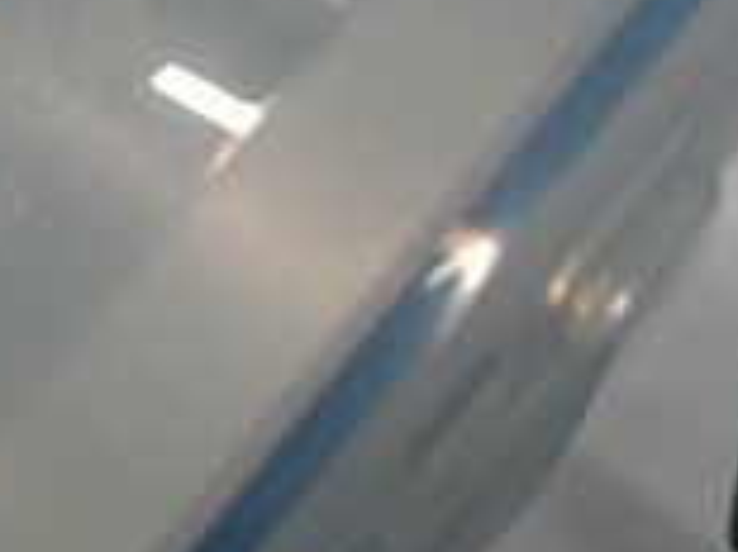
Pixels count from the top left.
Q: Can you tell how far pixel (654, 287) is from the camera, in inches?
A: 6.0 inches or so.
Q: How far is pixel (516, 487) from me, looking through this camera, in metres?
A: I'd estimate 0.145 metres.
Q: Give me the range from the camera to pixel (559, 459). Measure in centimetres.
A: Maybe 14.5 centimetres.
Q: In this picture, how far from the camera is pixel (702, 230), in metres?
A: About 0.152 metres.
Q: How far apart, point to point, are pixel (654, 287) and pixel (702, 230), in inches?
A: It's about 0.4 inches.
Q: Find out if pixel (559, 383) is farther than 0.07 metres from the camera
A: yes
